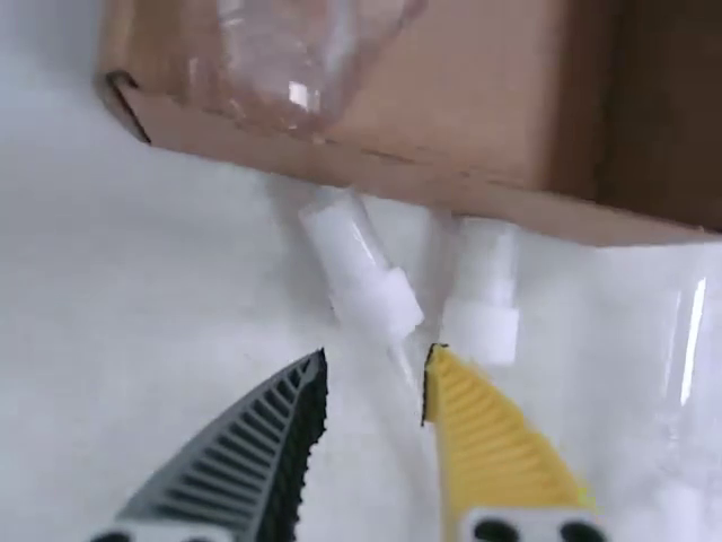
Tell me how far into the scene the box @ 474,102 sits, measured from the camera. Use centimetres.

Roughly 17.0 centimetres.

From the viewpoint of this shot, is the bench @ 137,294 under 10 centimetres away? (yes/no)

No

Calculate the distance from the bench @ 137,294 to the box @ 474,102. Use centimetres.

12.3 centimetres or so.

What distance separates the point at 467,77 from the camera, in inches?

Estimated at 6.7 inches.

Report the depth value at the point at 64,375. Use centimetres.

Maybe 14.1 centimetres.

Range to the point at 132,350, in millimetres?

147 millimetres, roughly.

